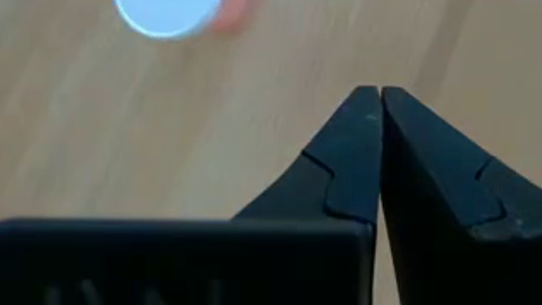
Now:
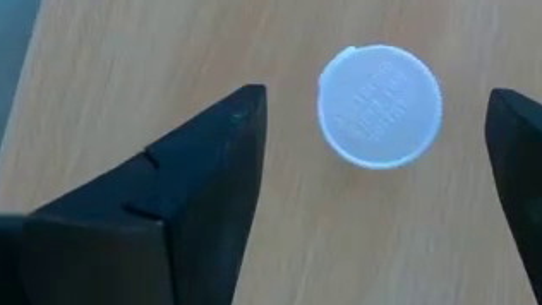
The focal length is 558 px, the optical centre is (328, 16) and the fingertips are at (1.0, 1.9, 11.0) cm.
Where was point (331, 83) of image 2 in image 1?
out of view
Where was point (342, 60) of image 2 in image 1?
out of view
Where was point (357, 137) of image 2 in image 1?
[141, 9]
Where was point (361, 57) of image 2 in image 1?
out of view
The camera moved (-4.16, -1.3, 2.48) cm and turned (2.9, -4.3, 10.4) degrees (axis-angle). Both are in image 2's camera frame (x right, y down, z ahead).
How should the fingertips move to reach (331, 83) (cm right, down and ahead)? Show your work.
Match in image 1: out of view, so can't triangulate
Estimated depth ~ 12.1 cm
Right of the camera = (x - centre x) * depth / focal length = (331 - 328) * 12.1 / 558 = 0.1 cm
Down from the camera = (y - centre y) * depth / focal length = (83 - 16) * 12.1 / 558 = 1.5 cm
From the fingertips = (right, down, depth) - fingertips = (0.1, 1.5, 12.1) - (1.0, 1.9, 11.0) = (-0.9, -0.4, 1.1) cm
Between the fingers? maybe
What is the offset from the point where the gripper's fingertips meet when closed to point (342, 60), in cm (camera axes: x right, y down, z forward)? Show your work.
Match in image 1: out of view, so can't triangulate
Estimated depth ~ 12.2 cm
Right of the camera = (x - centre x) * depth / focal length = (342 - 328) * 12.2 / 558 = 0.3 cm
Down from the camera = (y - centre y) * depth / focal length = (60 - 16) * 12.2 / 558 = 1.0 cm
From the fingertips = (right, down, depth) - fingertips = (0.3, 1.0, 12.2) - (1.0, 1.9, 11.0) = (-0.7, -0.9, 1.2) cm
Between the fingers? maybe
